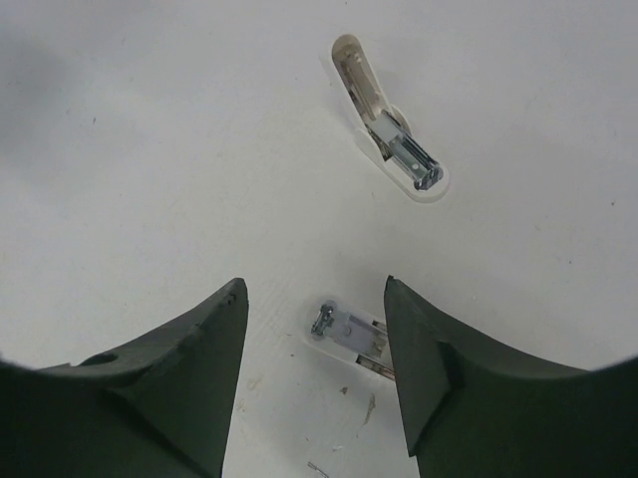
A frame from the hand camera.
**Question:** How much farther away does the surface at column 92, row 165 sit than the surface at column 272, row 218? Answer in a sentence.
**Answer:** The offset in depth of the surface at column 92, row 165 relative to the surface at column 272, row 218 is 5.7 centimetres.

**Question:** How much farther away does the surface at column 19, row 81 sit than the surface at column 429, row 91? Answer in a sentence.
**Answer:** The offset in depth of the surface at column 19, row 81 relative to the surface at column 429, row 91 is 11.5 centimetres.

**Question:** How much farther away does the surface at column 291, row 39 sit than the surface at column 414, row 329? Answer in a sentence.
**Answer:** The offset in depth of the surface at column 291, row 39 relative to the surface at column 414, row 329 is 20.7 centimetres.

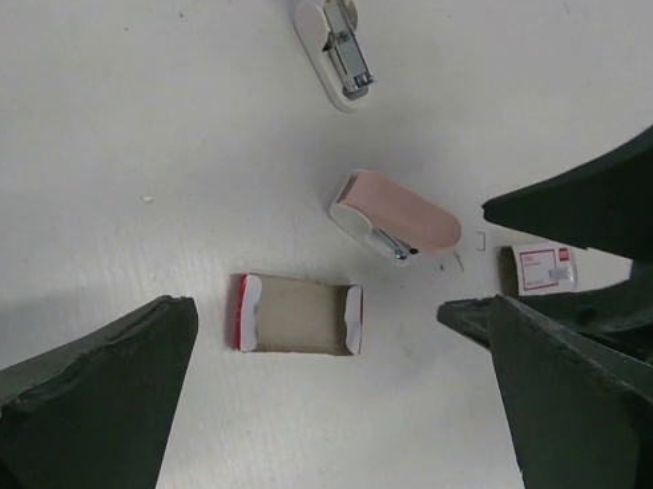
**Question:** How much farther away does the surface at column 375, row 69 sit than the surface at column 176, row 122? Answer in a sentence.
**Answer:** The offset in depth of the surface at column 375, row 69 relative to the surface at column 176, row 122 is 6.9 centimetres.

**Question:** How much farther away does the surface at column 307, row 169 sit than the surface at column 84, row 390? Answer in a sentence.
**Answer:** The offset in depth of the surface at column 307, row 169 relative to the surface at column 84, row 390 is 20.2 centimetres.

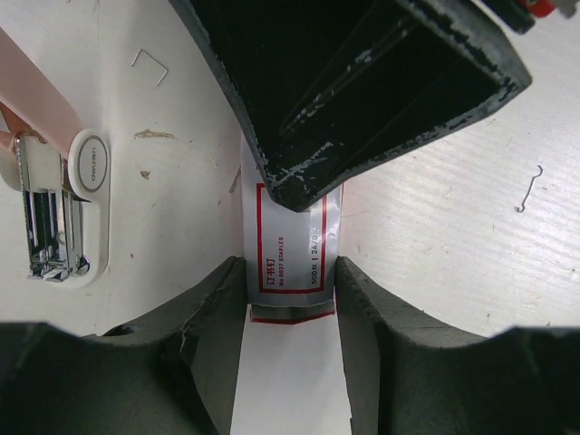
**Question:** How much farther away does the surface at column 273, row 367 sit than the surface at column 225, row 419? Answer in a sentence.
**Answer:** The offset in depth of the surface at column 273, row 367 relative to the surface at column 225, row 419 is 5.9 centimetres.

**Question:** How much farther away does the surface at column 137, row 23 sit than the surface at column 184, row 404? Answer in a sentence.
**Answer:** The offset in depth of the surface at column 137, row 23 relative to the surface at column 184, row 404 is 6.6 centimetres.

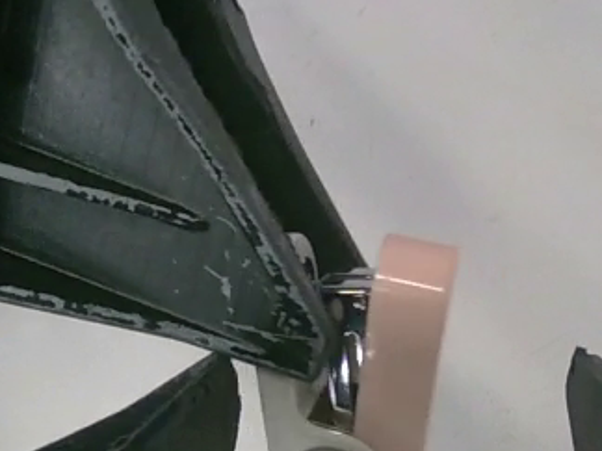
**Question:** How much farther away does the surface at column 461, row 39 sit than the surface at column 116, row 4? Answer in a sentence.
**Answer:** The offset in depth of the surface at column 461, row 39 relative to the surface at column 116, row 4 is 32.8 centimetres.

